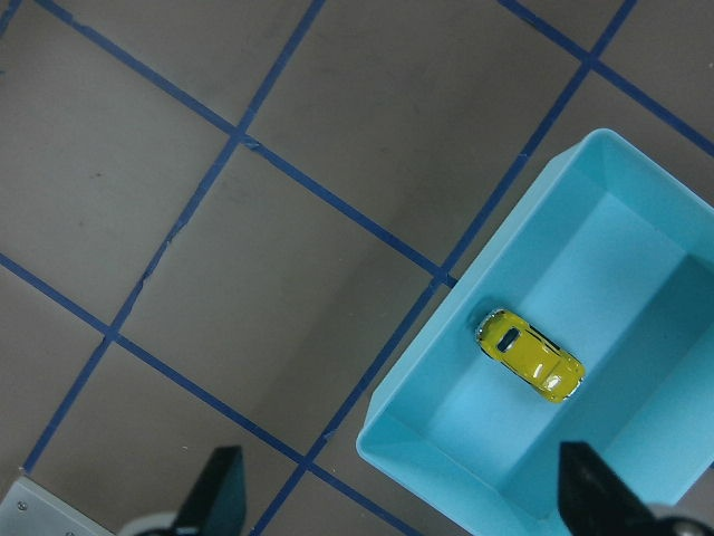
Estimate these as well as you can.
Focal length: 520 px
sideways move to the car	right 12.3 cm
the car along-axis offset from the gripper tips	31.4 cm
